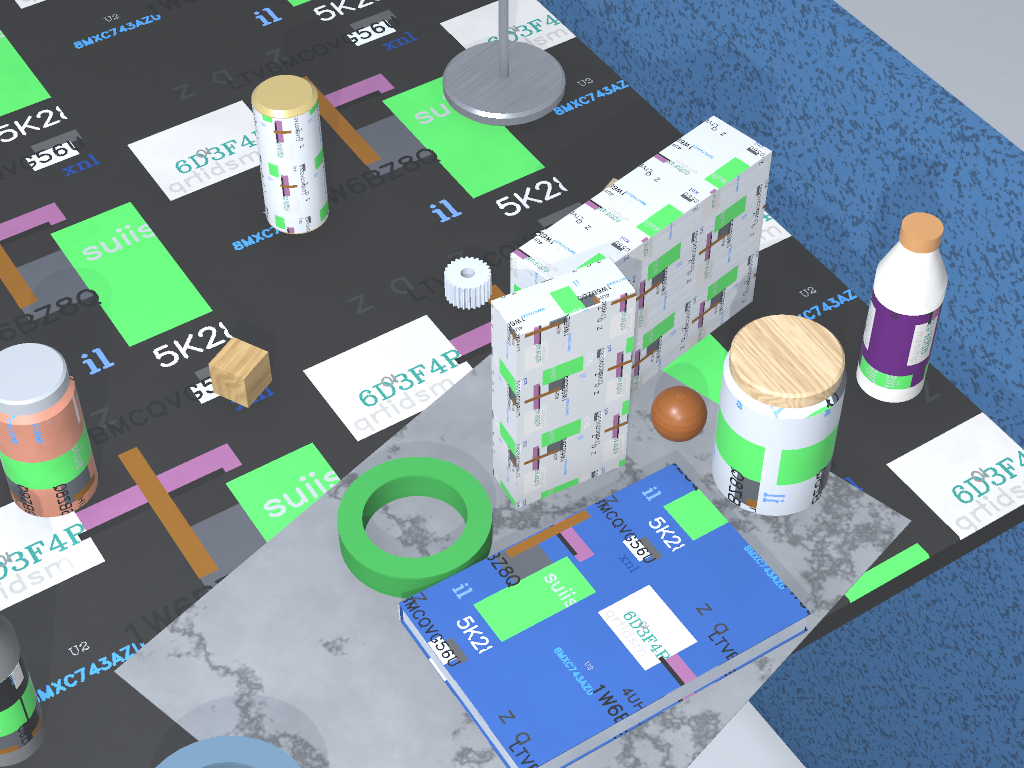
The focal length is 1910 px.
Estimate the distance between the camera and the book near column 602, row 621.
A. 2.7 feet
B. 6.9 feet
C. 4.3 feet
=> C
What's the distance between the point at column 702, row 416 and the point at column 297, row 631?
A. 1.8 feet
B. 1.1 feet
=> B
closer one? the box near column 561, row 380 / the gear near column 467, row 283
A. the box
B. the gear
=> A
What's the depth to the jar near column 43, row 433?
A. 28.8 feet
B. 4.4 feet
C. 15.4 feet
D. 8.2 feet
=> B
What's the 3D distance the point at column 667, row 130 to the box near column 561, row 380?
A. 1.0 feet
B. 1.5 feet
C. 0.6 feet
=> B
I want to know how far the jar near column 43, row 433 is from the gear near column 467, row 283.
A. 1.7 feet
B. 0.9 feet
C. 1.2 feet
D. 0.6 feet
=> C
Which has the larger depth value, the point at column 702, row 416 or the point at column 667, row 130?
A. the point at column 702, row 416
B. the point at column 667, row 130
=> B
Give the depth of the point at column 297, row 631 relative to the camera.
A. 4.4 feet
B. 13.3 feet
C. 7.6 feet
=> A
